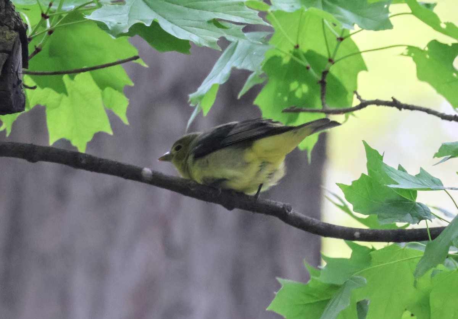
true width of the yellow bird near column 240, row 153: 0.065 metres
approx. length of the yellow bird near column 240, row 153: 0.163 metres
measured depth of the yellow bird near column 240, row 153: 0.621 metres
